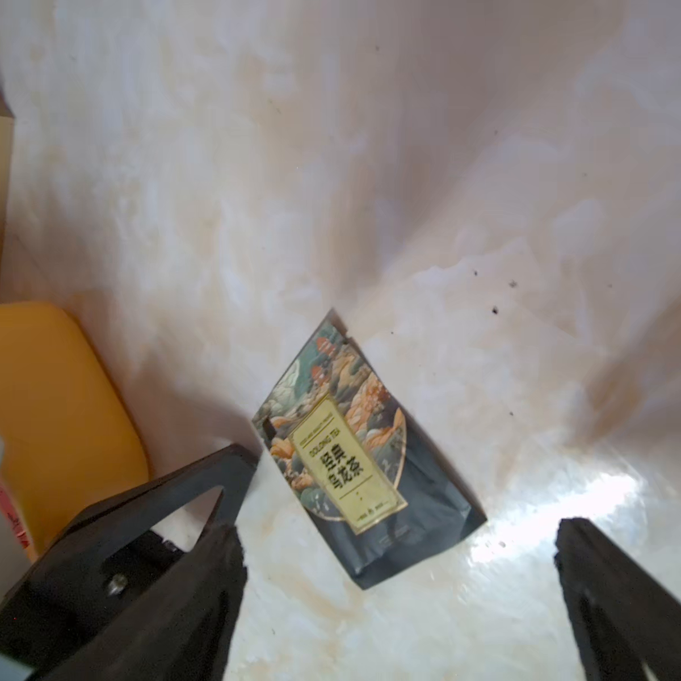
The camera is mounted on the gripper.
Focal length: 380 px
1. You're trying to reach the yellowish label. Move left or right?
Left
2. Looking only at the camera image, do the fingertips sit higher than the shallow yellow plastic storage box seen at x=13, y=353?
No
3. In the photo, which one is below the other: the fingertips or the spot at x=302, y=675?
The spot at x=302, y=675
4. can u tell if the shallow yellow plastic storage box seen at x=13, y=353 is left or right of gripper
Left
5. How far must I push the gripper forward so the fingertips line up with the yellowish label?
5.5 centimeters
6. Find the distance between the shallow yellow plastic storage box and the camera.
20.5 centimeters
